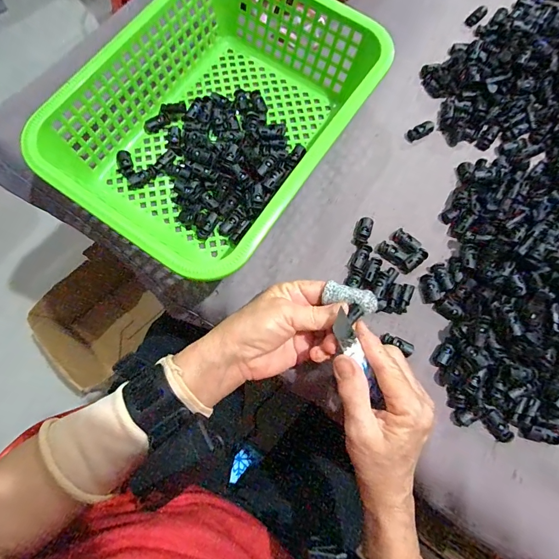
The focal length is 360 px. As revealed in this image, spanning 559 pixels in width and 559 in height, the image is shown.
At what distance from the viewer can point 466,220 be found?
0.371 m

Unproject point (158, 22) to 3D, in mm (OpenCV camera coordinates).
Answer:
(-117, -247, 332)

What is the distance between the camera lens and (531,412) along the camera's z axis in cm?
33.2

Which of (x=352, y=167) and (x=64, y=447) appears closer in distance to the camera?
(x=64, y=447)

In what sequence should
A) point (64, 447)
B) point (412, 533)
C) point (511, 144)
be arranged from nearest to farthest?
1. point (64, 447)
2. point (412, 533)
3. point (511, 144)

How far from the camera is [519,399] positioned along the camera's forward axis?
331 mm

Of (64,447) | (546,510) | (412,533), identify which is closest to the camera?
(64,447)

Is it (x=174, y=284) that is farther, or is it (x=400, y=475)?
(x=174, y=284)

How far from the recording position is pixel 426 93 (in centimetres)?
42.2

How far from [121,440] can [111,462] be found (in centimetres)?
1.5

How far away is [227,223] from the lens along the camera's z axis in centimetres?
35.0

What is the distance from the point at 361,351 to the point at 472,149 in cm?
27.2

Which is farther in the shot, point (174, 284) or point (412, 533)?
point (174, 284)

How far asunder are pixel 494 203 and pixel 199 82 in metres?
0.340

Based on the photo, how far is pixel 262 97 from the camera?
1.302 feet

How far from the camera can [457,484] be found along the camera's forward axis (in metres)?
0.331

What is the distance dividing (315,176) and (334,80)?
0.367 ft

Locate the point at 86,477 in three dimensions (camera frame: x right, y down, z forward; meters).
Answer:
(-0.138, 0.141, 0.249)

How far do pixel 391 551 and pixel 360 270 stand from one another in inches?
8.70

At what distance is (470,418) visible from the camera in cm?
33.0

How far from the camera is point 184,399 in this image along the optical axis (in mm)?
272

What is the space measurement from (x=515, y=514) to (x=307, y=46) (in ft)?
1.595

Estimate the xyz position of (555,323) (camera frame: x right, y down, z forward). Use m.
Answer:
(0.240, 0.038, 0.332)
